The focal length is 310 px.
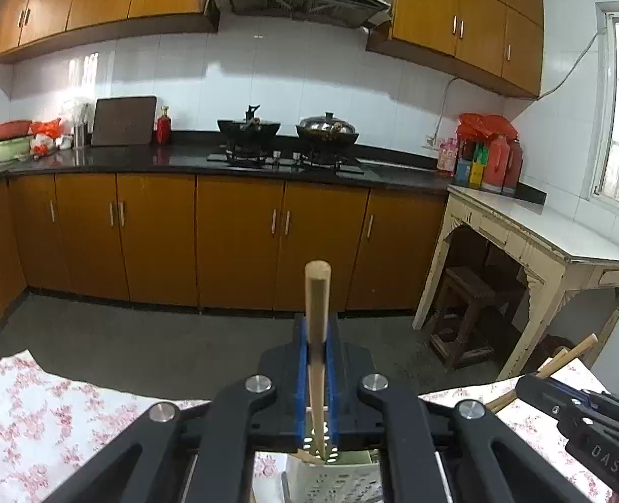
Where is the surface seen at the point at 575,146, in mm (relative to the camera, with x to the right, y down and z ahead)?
(1533, -603, 1229)

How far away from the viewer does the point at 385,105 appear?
68.62 inches

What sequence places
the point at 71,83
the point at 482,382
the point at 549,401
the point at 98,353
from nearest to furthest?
the point at 549,401
the point at 98,353
the point at 482,382
the point at 71,83

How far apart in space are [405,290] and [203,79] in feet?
5.484

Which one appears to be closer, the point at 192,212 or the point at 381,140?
the point at 192,212

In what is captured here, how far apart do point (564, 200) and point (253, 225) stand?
1747mm

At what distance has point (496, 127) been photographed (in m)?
1.653

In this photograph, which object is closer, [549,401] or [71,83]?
[549,401]

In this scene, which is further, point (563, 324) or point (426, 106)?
point (426, 106)

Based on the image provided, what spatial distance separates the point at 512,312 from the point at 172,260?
6.242ft

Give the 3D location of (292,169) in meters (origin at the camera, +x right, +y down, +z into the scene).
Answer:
(-0.076, -0.356, 1.322)

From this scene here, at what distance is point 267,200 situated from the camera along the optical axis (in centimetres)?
132.3

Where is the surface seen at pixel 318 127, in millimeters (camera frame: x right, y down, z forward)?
(42, -597, 1420)

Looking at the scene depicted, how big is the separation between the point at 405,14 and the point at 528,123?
1125mm

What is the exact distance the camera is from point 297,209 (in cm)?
136.0

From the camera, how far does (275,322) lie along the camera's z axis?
62.17 inches

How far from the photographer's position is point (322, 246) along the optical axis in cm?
145.6

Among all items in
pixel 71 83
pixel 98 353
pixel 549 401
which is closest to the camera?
pixel 549 401

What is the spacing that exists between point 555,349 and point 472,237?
776 mm

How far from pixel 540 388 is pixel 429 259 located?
1.516 metres

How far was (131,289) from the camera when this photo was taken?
1.410 metres

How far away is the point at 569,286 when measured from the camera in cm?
72.4

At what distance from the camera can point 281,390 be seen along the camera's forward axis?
0.272 feet
